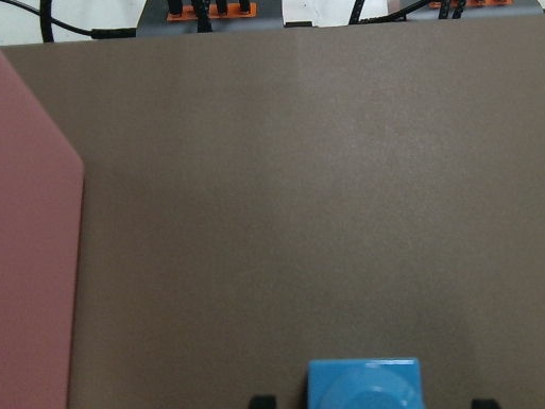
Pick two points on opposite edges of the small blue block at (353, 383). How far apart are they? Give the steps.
True span ≈ 3.0 cm
Opposite edges: (308, 383), (420, 383)
Apparent span = 420 − 308 = 112 px
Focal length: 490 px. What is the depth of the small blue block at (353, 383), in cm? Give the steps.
Distance from the camera = focal length × true span / apparent span = 490 × 3.0 / 112 = 13.1 cm
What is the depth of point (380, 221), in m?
0.193
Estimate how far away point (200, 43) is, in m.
0.225
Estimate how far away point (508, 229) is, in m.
0.193
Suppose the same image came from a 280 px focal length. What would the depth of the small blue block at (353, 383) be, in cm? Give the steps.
Distance from the camera = focal length × true span / apparent span = 280 × 3.0 / 112 = 7.5 cm
